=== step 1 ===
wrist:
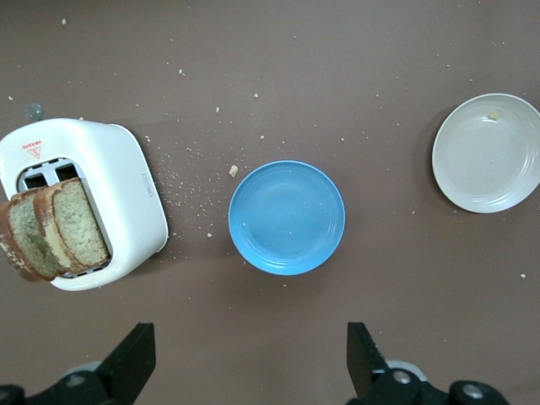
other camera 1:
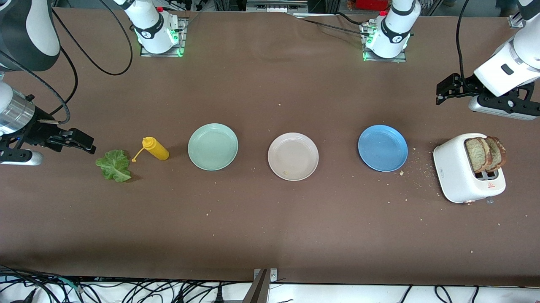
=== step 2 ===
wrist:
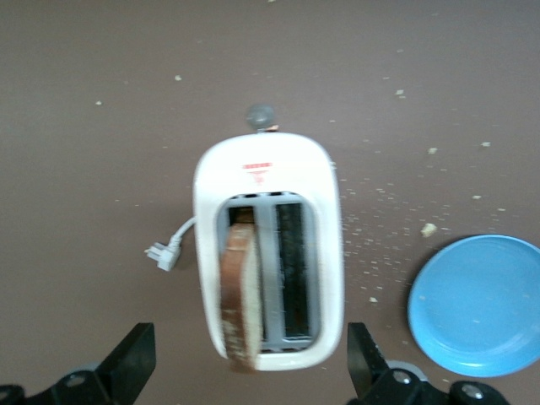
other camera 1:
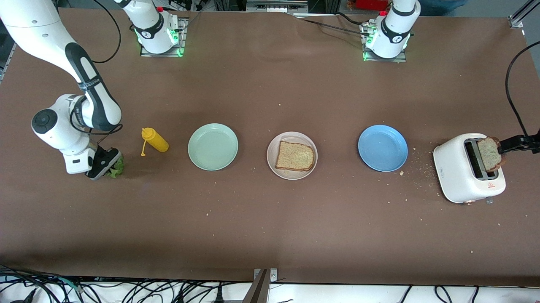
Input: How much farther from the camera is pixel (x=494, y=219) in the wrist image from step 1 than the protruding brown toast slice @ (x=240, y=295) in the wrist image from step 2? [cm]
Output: 36 cm
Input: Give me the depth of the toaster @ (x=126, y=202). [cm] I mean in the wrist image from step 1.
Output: 44 cm
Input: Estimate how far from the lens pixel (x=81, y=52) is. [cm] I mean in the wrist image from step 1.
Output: 53 cm
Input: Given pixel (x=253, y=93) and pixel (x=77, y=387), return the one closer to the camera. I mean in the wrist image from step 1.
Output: pixel (x=77, y=387)
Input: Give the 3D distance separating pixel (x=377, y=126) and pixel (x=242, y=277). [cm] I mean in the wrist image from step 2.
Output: 29 cm
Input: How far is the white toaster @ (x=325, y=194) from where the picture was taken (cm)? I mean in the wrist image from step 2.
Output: 28 cm
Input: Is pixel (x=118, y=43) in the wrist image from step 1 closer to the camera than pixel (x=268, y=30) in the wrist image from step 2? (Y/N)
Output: N
